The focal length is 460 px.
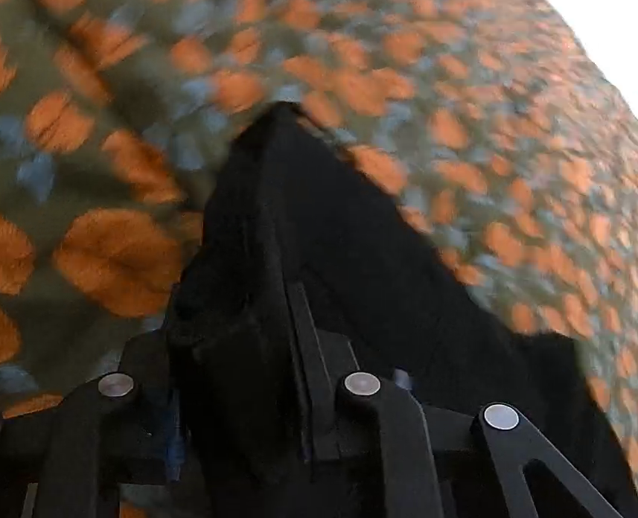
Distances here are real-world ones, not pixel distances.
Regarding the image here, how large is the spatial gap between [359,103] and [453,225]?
0.12 metres

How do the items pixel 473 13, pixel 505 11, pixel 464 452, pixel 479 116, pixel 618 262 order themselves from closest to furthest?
1. pixel 464 452
2. pixel 479 116
3. pixel 618 262
4. pixel 473 13
5. pixel 505 11

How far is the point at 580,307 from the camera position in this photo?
421 millimetres

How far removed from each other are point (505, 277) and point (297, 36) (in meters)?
0.26

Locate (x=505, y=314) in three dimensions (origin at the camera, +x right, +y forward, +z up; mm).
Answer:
(149, 343, -48)

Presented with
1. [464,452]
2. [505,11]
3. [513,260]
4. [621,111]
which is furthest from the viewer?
[621,111]

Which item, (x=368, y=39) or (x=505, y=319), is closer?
(x=505, y=319)

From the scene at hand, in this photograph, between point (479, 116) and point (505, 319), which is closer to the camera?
point (505, 319)

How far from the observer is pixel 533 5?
1.21m

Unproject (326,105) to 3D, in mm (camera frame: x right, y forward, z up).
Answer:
(7, 313, 108)

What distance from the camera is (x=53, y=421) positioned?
0.07m

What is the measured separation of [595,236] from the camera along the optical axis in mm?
536

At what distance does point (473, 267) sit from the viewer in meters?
0.35

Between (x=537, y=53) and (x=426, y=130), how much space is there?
749mm

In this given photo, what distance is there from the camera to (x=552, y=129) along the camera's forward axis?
2.068 feet

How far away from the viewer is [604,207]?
60.9 centimetres

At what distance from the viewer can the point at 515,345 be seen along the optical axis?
31.1 centimetres

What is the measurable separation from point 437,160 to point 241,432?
0.34 meters

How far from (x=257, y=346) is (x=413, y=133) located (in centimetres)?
32.7

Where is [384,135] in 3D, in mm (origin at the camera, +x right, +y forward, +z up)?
(53, 349, 95)

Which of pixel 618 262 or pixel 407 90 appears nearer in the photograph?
pixel 407 90

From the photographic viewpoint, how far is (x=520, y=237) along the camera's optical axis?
416mm

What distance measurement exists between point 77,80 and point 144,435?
19.1 centimetres
